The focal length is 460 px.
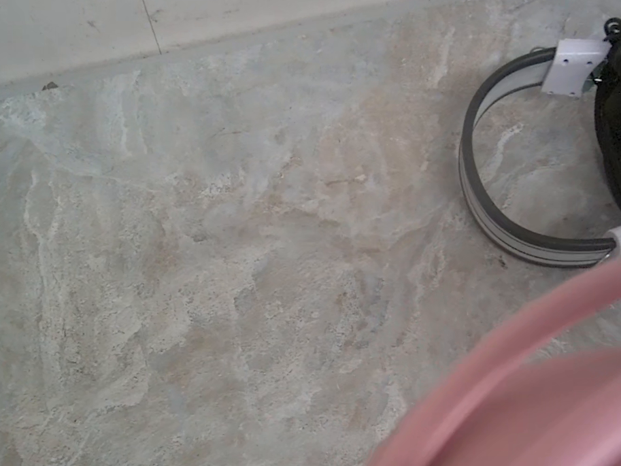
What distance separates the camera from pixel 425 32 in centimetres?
48.0

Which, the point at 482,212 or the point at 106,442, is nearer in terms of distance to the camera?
the point at 106,442

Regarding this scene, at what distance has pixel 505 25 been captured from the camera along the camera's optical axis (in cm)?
48.2

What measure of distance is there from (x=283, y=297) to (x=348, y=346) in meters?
0.060

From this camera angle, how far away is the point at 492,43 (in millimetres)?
471

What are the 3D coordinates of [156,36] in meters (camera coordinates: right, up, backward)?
(-0.153, 0.175, -0.495)

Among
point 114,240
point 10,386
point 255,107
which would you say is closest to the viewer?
point 10,386

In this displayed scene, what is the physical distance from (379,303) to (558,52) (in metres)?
0.215

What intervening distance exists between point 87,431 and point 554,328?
0.314 m

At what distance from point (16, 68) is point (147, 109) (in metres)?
0.150

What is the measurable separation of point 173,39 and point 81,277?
0.855 feet

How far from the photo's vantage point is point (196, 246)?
363mm

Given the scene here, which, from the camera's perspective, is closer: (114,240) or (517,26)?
(114,240)

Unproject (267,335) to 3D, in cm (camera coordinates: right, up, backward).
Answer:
(-3.2, -7.1, -32.3)

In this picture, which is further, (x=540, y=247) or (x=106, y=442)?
(x=540, y=247)

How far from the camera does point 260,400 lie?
0.976 ft

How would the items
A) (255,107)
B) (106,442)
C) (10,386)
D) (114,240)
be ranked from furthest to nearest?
(255,107)
(114,240)
(10,386)
(106,442)

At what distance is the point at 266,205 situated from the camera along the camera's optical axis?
381mm

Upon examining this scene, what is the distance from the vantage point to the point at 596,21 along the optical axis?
48.2 centimetres

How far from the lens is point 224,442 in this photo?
284 millimetres

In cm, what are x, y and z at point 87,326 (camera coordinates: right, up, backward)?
(-16.5, -6.6, -33.1)

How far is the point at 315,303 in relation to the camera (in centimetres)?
33.5
